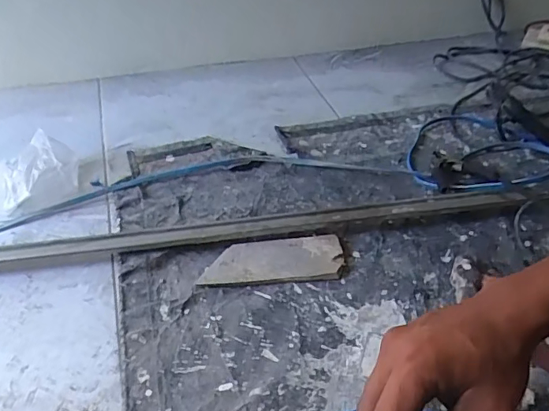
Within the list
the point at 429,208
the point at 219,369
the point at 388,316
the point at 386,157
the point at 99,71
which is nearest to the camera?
the point at 219,369

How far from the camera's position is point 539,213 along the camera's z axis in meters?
0.814

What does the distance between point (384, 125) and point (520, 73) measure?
441 mm

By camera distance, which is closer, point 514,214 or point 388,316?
point 388,316

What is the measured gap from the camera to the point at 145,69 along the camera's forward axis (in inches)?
49.78

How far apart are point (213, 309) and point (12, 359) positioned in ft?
0.862

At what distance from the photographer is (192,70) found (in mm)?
1235

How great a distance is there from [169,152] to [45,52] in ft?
1.769

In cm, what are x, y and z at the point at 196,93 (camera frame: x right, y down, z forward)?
(-19.2, -27.5, 118.7)

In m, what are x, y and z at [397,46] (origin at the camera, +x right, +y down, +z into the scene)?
(0.355, -0.457, 1.395)

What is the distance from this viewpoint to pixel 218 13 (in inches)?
36.59

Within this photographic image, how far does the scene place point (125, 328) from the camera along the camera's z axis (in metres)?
0.650

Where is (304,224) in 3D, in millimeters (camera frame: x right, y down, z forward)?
(48, 30, 762)

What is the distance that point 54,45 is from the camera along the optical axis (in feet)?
3.939

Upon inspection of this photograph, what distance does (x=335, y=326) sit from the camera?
66.1 centimetres

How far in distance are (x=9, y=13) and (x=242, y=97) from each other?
1.869ft

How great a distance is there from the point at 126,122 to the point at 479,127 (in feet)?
2.468

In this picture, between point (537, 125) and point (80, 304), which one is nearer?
point (80, 304)

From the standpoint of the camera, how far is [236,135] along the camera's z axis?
40.21 inches

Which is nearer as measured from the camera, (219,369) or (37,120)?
(219,369)

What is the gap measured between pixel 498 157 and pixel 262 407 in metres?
0.687

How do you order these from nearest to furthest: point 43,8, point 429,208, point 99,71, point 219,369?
point 219,369, point 429,208, point 43,8, point 99,71

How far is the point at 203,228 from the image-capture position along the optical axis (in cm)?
74.8
